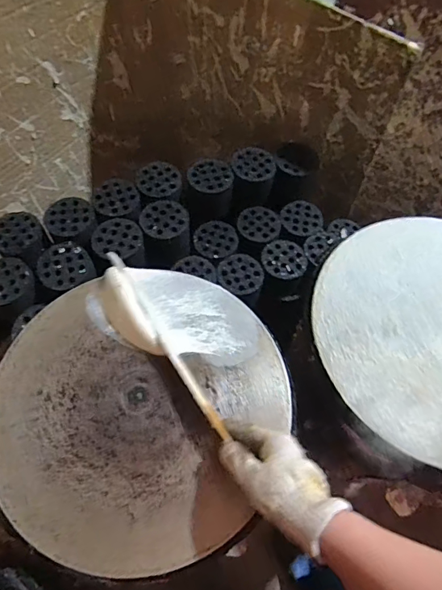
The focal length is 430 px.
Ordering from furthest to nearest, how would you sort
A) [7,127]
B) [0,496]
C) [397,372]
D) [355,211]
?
1. [355,211]
2. [7,127]
3. [397,372]
4. [0,496]

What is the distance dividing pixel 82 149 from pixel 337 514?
1.217 metres

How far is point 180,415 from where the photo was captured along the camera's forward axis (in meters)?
0.540

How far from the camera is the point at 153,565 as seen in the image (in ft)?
1.532

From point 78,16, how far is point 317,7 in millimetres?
569

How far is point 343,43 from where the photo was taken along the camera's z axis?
82.8 cm

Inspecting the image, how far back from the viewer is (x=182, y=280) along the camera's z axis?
642 mm

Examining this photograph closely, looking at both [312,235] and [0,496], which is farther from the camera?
[312,235]

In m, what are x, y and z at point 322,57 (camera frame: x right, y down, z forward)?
(0.208, -0.487, 0.878)

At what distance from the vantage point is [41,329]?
60.6cm

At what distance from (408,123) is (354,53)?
0.418m

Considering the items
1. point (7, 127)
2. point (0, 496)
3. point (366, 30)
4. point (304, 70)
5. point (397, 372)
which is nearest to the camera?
point (0, 496)

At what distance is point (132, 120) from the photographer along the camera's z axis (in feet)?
4.376

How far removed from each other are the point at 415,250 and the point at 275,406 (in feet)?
1.107

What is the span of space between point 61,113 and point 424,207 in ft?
3.500

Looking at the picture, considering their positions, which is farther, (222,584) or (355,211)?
(355,211)

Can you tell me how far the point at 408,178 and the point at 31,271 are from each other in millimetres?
1059

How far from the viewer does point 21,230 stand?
86.8 centimetres

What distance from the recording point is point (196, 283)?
64.1 centimetres

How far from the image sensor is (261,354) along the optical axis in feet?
1.930

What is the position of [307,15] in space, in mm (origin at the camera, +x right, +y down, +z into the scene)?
(167, -540, 827)

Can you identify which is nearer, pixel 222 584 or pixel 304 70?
pixel 304 70

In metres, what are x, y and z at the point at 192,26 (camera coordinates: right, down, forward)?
(-0.067, -0.635, 1.014)
